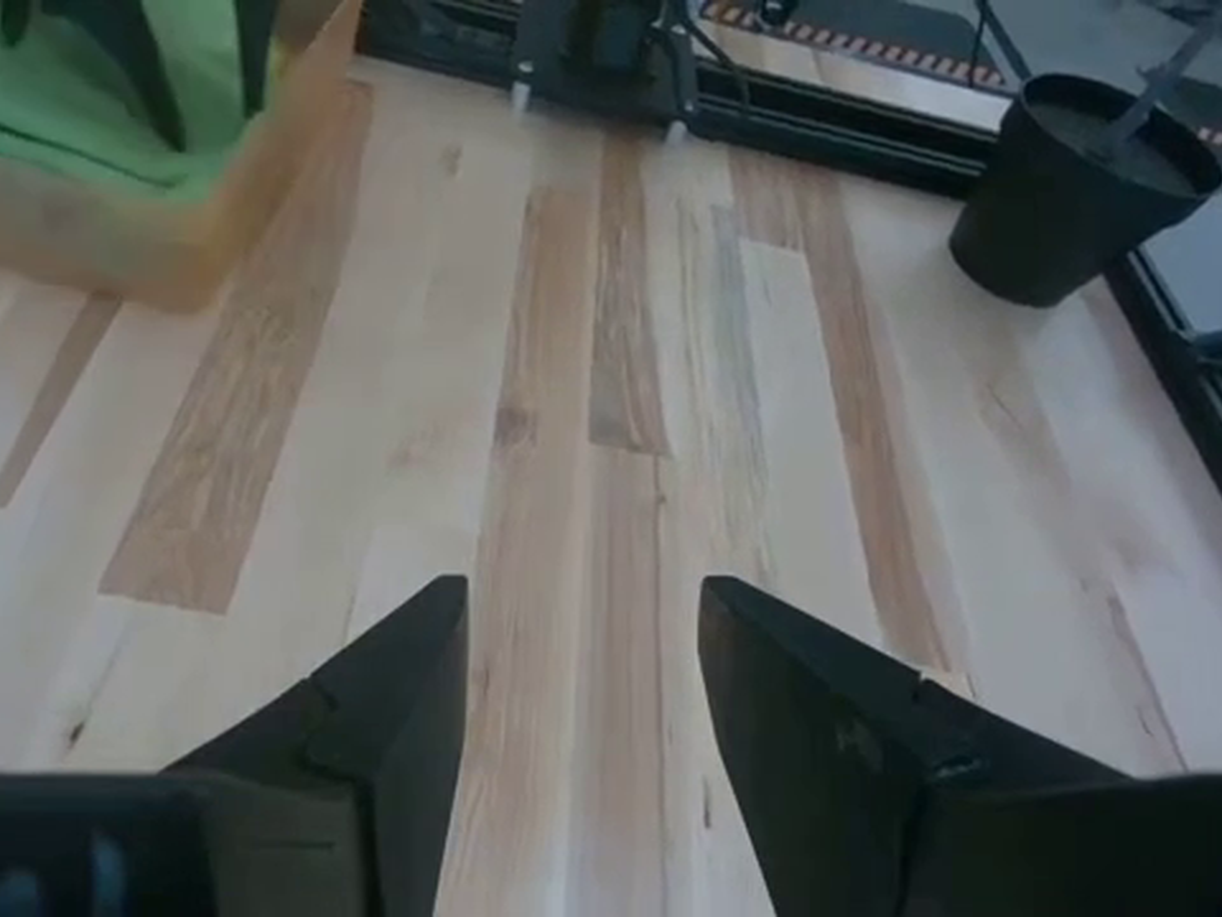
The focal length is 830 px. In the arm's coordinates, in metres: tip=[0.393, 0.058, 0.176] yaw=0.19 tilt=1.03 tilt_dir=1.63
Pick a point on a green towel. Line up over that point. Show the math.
Green towel: at (36, 100)
Spot straight below the gripper: (410, 886)
Error right in the picture ≈ -0.180 m
Error up in the picture ≈ 0.262 m
Picture right, in the arm's axes = (cos(yaw), sin(yaw)) = (cos(0.19), sin(0.19)) = (0.982, 0.189)
Picture up, in the arm's axes = (-sin(yaw), cos(yaw)) = (-0.189, 0.982)
Move = error right × picture right + error up × picture up = -0.180 × (0.982, 0.189) + 0.262 × (-0.189, 0.982) = (-0.226, 0.223) m
New position = tip + move = (0.393, 0.058) + (-0.226, 0.223) = (0.167, 0.281) m
Distance to move = √((-0.226)² + 0.223²) = 0.317 m
Lined up before the move (within 0.02 m)? 0.317 ≥ 0.02, so no
